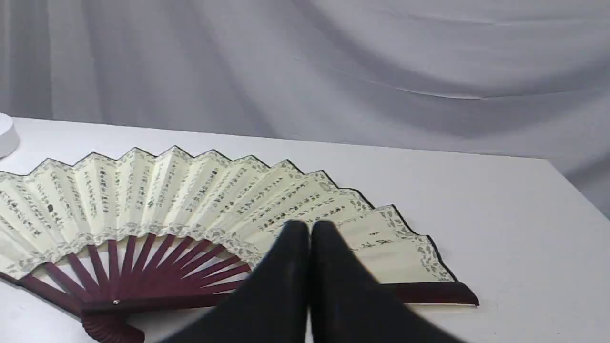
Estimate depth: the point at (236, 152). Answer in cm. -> about 64.9 centimeters
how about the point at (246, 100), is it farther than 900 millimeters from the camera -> yes
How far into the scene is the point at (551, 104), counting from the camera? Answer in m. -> about 1.560 meters
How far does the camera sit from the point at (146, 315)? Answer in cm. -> about 35.7 centimeters
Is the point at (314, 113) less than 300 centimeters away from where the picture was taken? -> yes
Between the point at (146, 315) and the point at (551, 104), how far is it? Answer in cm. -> about 159.1 centimeters
